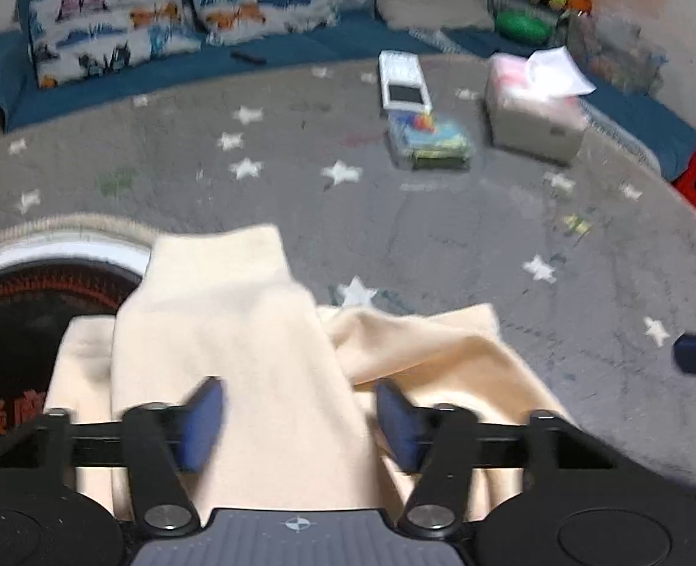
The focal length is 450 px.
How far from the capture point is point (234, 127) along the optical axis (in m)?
0.368

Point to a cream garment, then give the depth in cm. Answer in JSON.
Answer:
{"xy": [231, 337], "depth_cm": 17.6}

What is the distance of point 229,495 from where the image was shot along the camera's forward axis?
0.131 m

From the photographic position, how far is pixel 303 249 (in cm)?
27.1

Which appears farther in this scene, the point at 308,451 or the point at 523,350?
the point at 523,350

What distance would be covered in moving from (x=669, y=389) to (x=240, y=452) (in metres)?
0.248

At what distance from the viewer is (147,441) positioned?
0.080 metres

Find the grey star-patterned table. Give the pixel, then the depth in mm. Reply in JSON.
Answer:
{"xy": [449, 228], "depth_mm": 298}

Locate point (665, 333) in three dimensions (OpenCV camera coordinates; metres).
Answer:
(0.218, 0.034, 0.250)

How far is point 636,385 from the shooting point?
22.2cm

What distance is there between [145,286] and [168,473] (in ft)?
0.519

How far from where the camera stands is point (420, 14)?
1.790 metres

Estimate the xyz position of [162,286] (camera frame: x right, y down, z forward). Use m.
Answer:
(-0.091, 0.002, 0.209)

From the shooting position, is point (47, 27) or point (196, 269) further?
point (47, 27)

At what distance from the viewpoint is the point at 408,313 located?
244mm

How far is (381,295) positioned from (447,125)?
195 millimetres

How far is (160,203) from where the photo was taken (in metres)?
0.290

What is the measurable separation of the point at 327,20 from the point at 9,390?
1886 mm

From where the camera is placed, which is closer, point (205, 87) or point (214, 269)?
point (214, 269)
